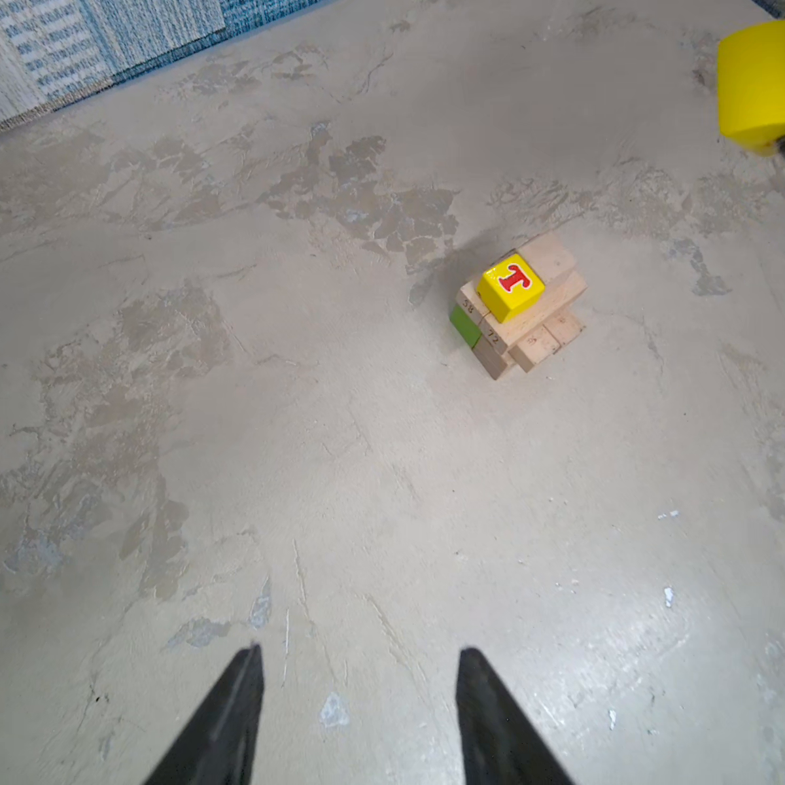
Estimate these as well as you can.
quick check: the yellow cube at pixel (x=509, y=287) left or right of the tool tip Right.
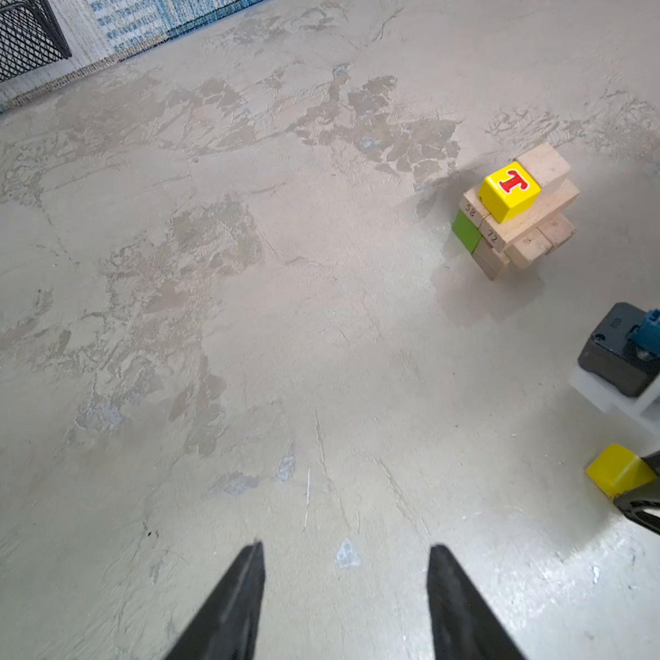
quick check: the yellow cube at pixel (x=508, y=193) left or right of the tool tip Right.
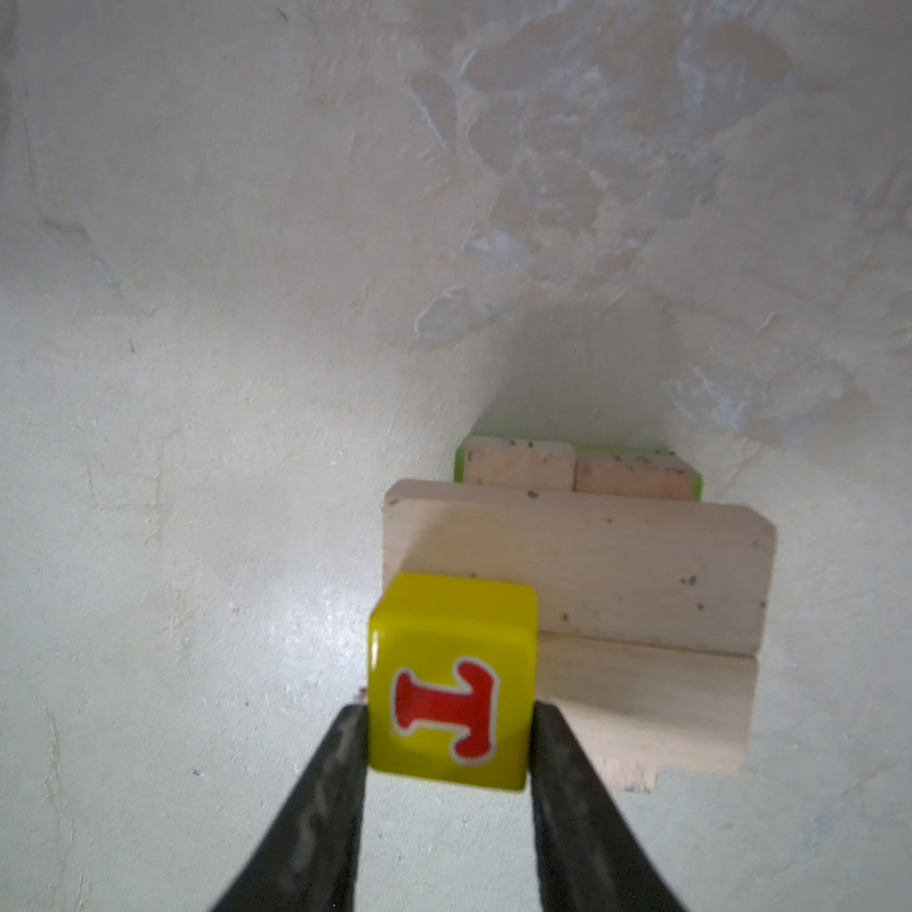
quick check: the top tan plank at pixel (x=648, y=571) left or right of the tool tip Right.
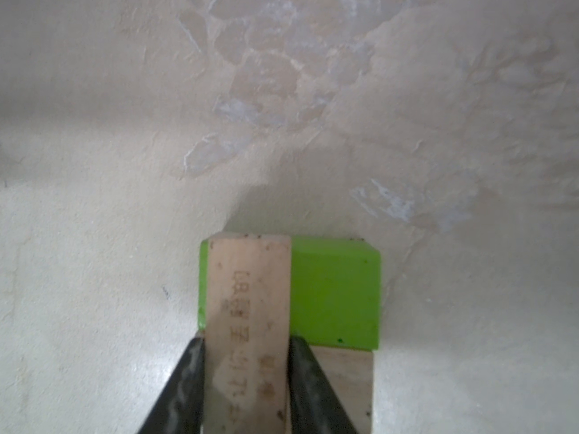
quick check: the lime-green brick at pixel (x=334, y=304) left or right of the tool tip Right.
